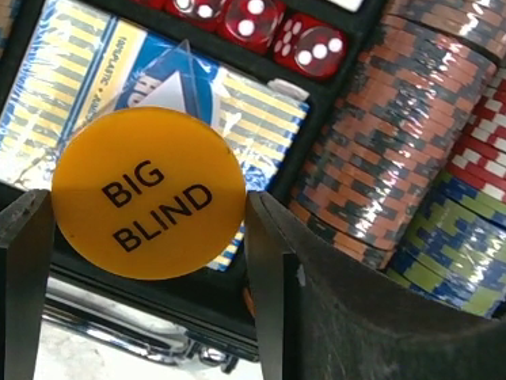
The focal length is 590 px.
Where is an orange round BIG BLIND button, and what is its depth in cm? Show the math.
Pixel: (147, 190)
Opposite edges: (52, 193), (244, 193)
Apparent span = 244 - 52 = 192 px
Physical span ~ 4.8 cm
Depth = focal length * physical span / apparent span = 590 * 4.8 / 192 = 14.8 cm
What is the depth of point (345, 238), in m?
0.18
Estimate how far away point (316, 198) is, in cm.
18.8
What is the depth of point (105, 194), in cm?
14.6
